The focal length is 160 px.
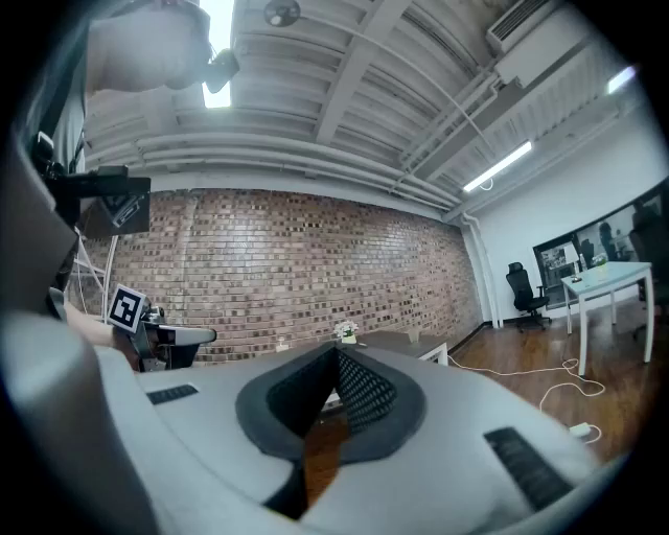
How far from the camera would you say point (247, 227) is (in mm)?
1400

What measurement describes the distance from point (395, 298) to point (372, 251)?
63.9 cm

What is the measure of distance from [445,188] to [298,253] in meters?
3.094

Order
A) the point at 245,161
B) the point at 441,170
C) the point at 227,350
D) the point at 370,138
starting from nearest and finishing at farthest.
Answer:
1. the point at 227,350
2. the point at 245,161
3. the point at 370,138
4. the point at 441,170

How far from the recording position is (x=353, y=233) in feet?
6.087

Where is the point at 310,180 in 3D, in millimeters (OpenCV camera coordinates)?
(-298, -1055, 1855)

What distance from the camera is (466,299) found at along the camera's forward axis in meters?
2.501

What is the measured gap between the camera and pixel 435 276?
2247 millimetres

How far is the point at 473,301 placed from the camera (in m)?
2.587

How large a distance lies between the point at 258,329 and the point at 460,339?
120.31 inches

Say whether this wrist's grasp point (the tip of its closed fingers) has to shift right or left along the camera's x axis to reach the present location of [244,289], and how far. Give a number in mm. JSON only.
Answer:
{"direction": "left", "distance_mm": 773}

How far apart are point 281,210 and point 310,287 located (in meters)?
0.873

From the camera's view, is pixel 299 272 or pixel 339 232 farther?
pixel 339 232

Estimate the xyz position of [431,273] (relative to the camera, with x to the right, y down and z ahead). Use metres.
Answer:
(1.500, 0.154, 2.224)

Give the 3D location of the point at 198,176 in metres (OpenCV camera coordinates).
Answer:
(-1.540, -0.987, 1.312)

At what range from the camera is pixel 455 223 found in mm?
3027

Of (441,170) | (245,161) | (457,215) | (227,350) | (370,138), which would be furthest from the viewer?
(457,215)

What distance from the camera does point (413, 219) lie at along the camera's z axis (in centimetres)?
243.1

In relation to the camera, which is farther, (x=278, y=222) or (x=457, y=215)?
(x=457, y=215)

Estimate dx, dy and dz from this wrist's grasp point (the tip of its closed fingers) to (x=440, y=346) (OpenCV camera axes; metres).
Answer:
(0.693, 0.485, 0.732)

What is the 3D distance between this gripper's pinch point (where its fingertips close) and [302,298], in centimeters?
136.8

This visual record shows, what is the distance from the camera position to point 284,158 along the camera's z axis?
138.2 centimetres

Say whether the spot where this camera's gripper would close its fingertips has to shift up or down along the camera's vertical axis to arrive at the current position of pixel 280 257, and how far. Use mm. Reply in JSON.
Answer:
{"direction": "up", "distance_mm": 108}

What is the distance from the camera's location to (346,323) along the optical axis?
124.7cm

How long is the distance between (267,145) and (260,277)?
4.156ft

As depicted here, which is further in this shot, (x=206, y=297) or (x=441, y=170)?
(x=441, y=170)

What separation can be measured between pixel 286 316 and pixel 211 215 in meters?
1.223
